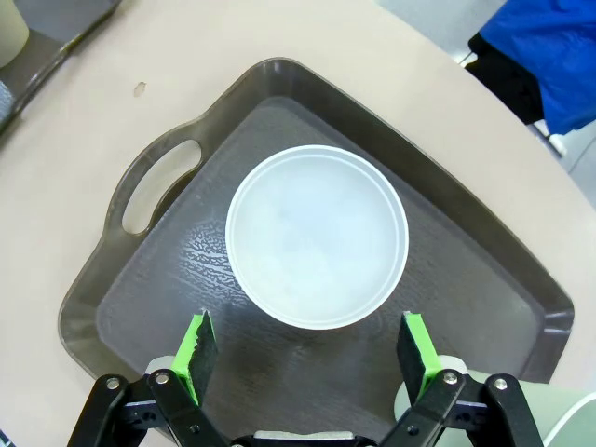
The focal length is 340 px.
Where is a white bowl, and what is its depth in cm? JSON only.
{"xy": [317, 237], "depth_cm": 24.6}
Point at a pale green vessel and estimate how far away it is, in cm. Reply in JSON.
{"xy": [563, 413], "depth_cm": 9.8}
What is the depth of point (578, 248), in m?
0.300
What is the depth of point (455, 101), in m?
0.302
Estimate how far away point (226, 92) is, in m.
0.240
